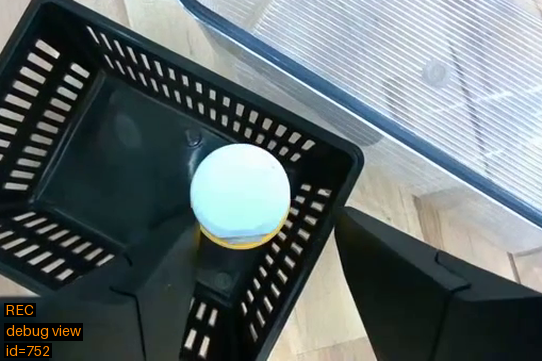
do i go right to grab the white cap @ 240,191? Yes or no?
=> no
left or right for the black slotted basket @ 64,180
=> left
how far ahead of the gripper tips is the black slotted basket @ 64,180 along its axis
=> 8.2 cm
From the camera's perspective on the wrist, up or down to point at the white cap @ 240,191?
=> up
